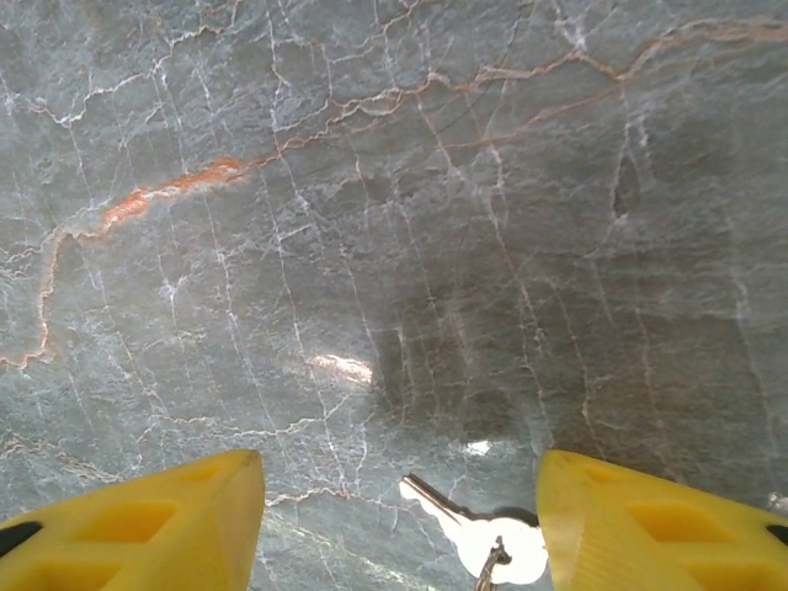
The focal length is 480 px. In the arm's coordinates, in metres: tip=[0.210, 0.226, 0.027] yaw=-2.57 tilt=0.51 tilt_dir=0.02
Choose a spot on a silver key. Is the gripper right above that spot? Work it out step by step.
Silver key: pixel (486, 533)
Where the gripper would land: (428, 440)
Offset right in the image ≈ 0.014 m
Offset up in the image ≈ -0.019 m
Image right, in the arm's axes = (cos(yaw), sin(yaw)) = (cos(-2.57), sin(-2.57)) = (-0.841, -0.541)
Image up, in the arm's axes = (-sin(yaw), cos(yaw)) = (0.541, -0.841)
Move = offset right · image right + offset up · image up = 0.014 · (-0.841, -0.541) + (-0.019) · (0.541, -0.841) = (-0.022, 0.008) m
Target = tip + move = (0.210, 0.226) + (-0.022, 0.008) = (0.188, 0.234) m
Length of the move = √((-0.022)² + 0.008²) = 0.023 m
Lined up (within 0.02 m)? 0.023 ≥ 0.02, so no
